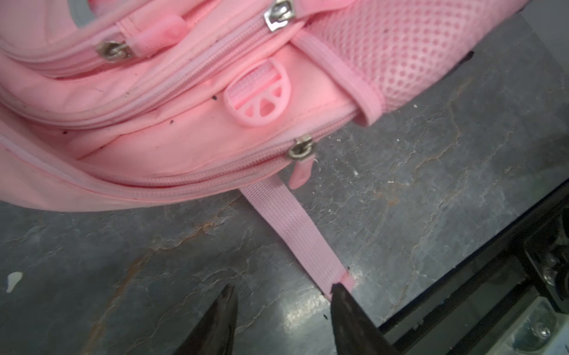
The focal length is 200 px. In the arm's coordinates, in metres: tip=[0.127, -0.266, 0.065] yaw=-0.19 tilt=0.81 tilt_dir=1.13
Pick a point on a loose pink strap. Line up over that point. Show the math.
Loose pink strap: pixel (292, 227)
Going straight down, the gripper lands at: (262, 275)
Gap right in the picture ~ 0.021 m
Gap up in the picture ~ 0.034 m
Picture right, in the arm's axes = (cos(yaw), sin(yaw)) = (cos(-0.19), sin(-0.19)) = (0.982, -0.189)
Picture up, in the arm's axes = (-sin(yaw), cos(yaw)) = (0.189, 0.982)
Move = gap right * picture right + gap up * picture up = 0.021 * (0.982, -0.189) + 0.034 * (0.189, 0.982) = (0.027, 0.029) m
Goal = tip + move = (0.127, -0.266) + (0.027, 0.029) = (0.154, -0.237) m
Distance to move = sqrt(0.027**2 + 0.029**2) = 0.040 m
Lined up before the move (within 0.02 m)? 0.040 >= 0.02, so no
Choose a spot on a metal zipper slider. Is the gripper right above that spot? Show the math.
Metal zipper slider: pixel (300, 150)
Going straight down, the gripper lands at: (262, 275)
Gap right in the picture ~ -0.001 m
Gap up in the picture ~ 0.055 m
Picture right, in the arm's axes = (cos(yaw), sin(yaw)) = (cos(-0.19), sin(-0.19)) = (0.982, -0.189)
Picture up, in the arm's axes = (-sin(yaw), cos(yaw)) = (0.189, 0.982)
Move = gap right * picture right + gap up * picture up = -0.001 * (0.982, -0.189) + 0.055 * (0.189, 0.982) = (0.009, 0.054) m
Goal = tip + move = (0.127, -0.266) + (0.009, 0.054) = (0.136, -0.212) m
Distance to move = sqrt(0.009**2 + 0.054**2) = 0.055 m
Lined up (within 0.02 m)? 0.055 >= 0.02, so no
